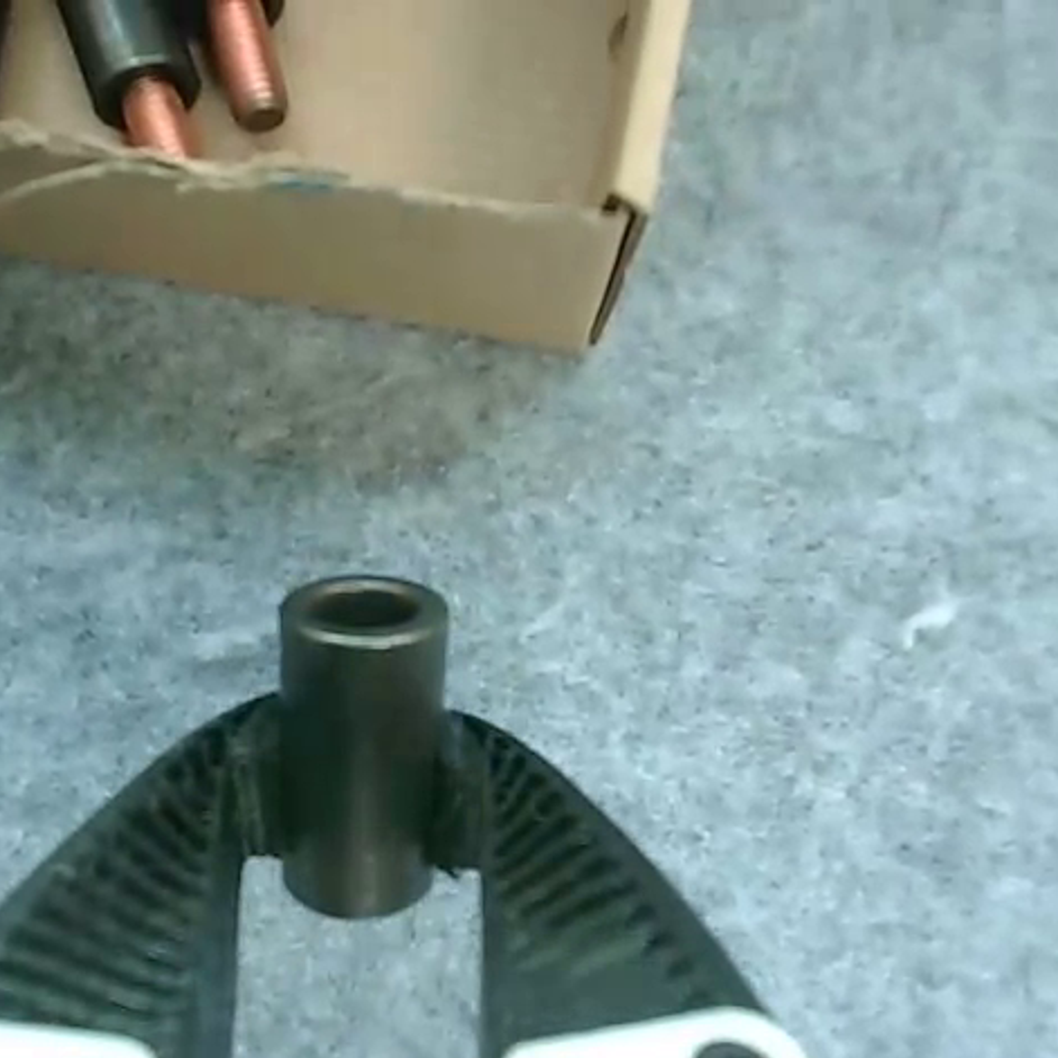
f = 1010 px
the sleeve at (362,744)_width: 0.020 m
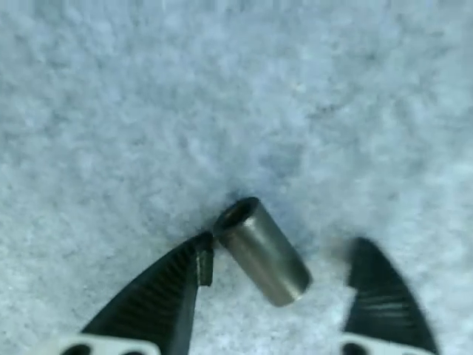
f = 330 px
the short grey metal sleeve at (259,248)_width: 0.017 m
